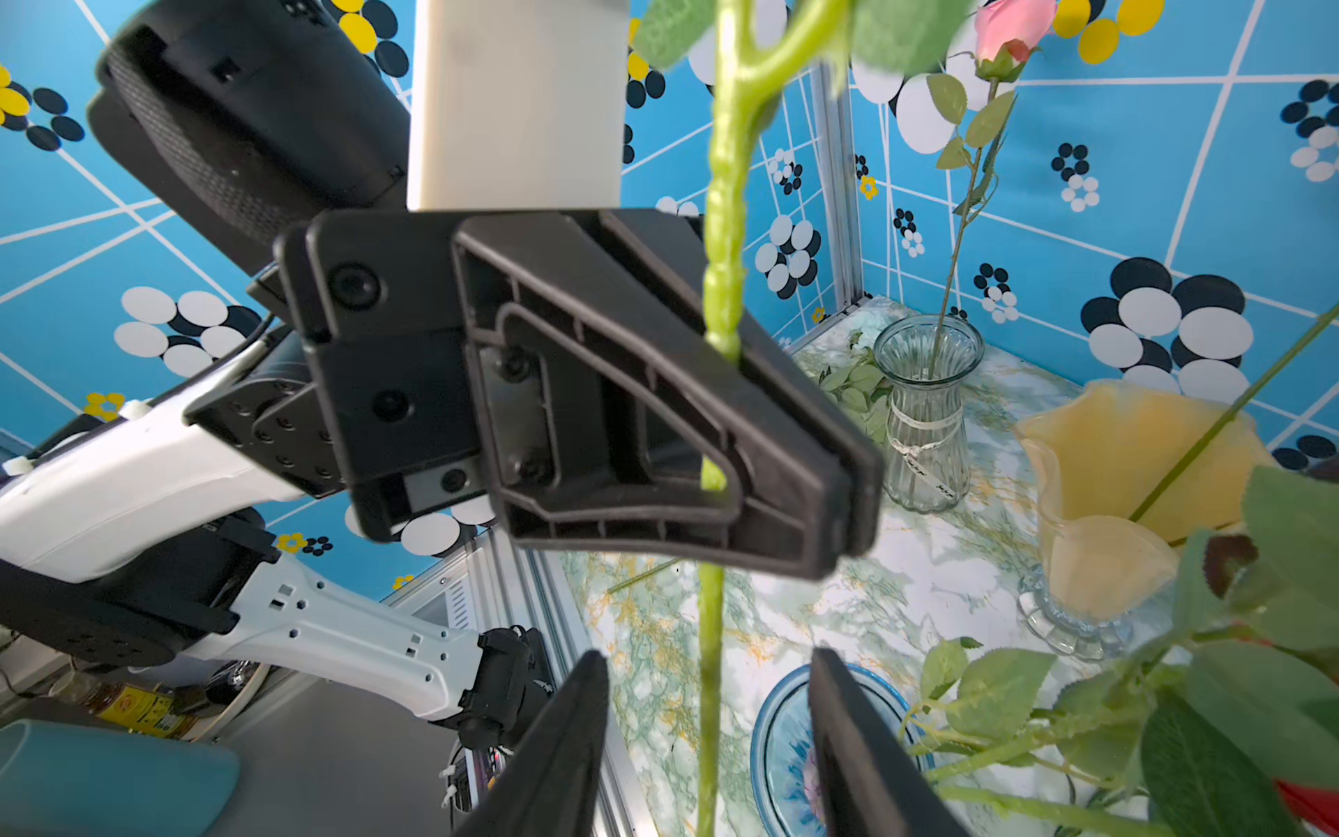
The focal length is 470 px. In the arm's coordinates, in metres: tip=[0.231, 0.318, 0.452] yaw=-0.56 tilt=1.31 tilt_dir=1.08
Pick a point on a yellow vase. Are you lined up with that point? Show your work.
Yellow vase: pixel (1116, 472)
Where the gripper would land if it went straight down: below the image
Gap right in the image ≈ 0.271 m
Gap up in the image ≈ 0.208 m
Image right, in the arm's axes = (cos(yaw), sin(yaw)) = (cos(-0.56), sin(-0.56)) = (0.847, -0.531)
Image up, in the arm's axes = (-sin(yaw), cos(yaw)) = (0.531, 0.847)
Move = gap right × image right + gap up × image up = 0.271 × (0.847, -0.531) + 0.208 × (0.531, 0.847) = (0.340, 0.032) m
Goal = tip + move = (0.231, 0.318) + (0.340, 0.032) = (0.571, 0.350) m
Distance to move = √(0.340² + 0.032²) = 0.342 m
Lined up (within 0.02 m)? 0.342 ≥ 0.02, so no
